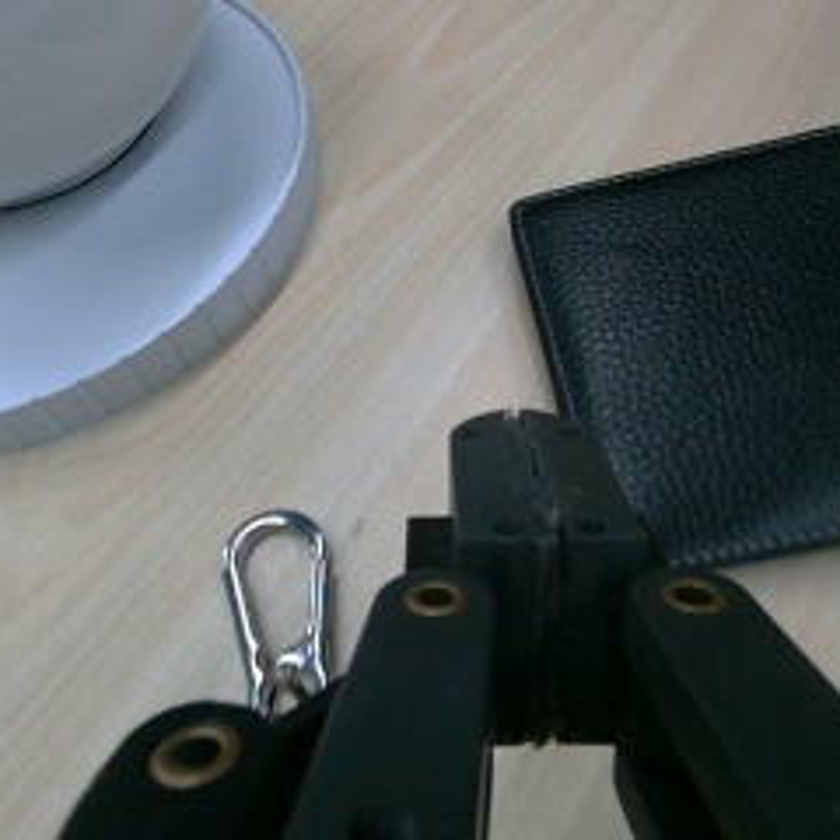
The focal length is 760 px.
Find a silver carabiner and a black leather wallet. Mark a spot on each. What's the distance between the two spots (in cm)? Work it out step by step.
Silver carabiner: at (299, 670), depth ~ 14.6 cm
Black leather wallet: at (838, 376), depth ~ 15.6 cm
Gap across the image ~ 12.3 cm
Depth gap = 15.6 - 14.6 = 1.0 cm
Straight-line distance = sqrt(gap across the image**2 + depth gap**2) = sqrt(12.3**2 + 1.0**2) = 12.3 cm
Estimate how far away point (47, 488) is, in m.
0.17
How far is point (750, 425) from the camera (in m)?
0.15
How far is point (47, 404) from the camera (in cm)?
16.9
